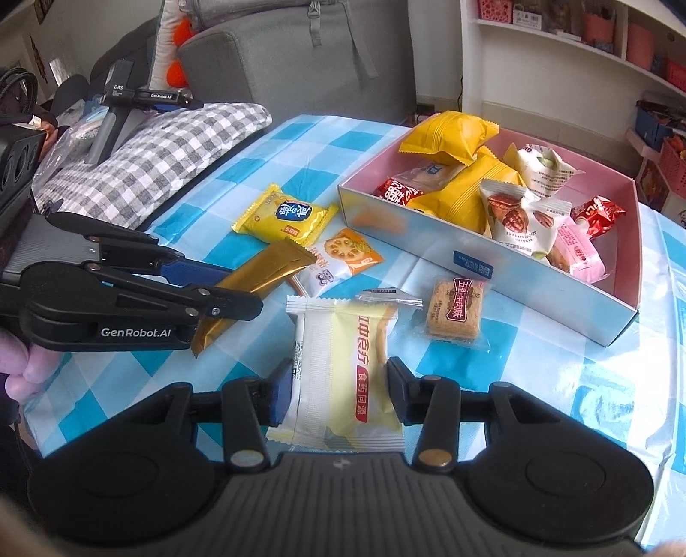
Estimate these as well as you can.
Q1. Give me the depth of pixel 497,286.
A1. ~8.4 inches.

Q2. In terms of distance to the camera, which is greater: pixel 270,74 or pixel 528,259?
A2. Pixel 270,74.

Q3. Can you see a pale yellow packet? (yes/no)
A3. Yes.

